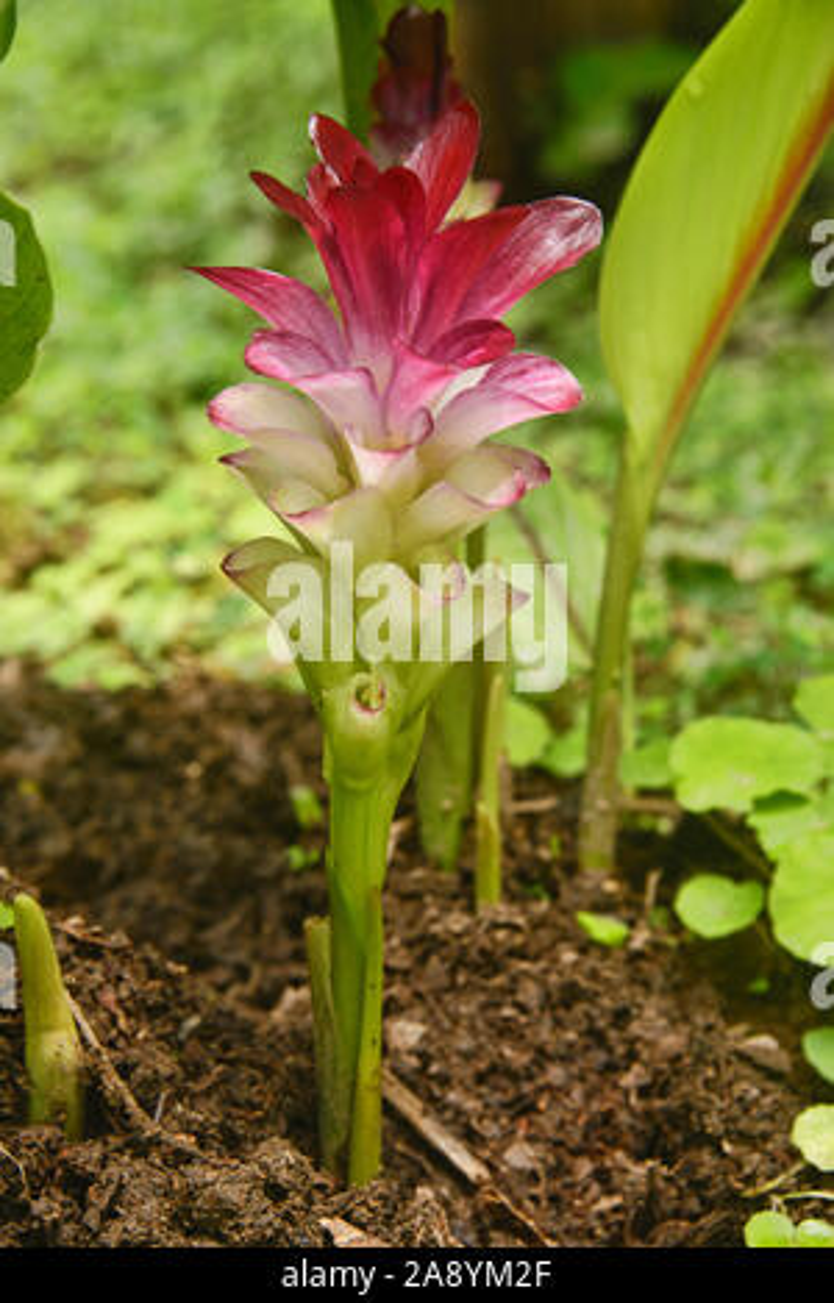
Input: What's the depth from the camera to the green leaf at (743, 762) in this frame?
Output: I'd estimate 0.537 metres.
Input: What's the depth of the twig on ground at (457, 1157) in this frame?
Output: I'd estimate 0.480 metres.
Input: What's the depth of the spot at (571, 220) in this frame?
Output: I'd estimate 0.400 metres.
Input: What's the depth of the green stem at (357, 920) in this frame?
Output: I'd estimate 0.429 metres.
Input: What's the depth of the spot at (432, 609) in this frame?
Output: I'd estimate 0.400 metres.
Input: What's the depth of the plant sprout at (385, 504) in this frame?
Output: I'd estimate 0.396 metres.
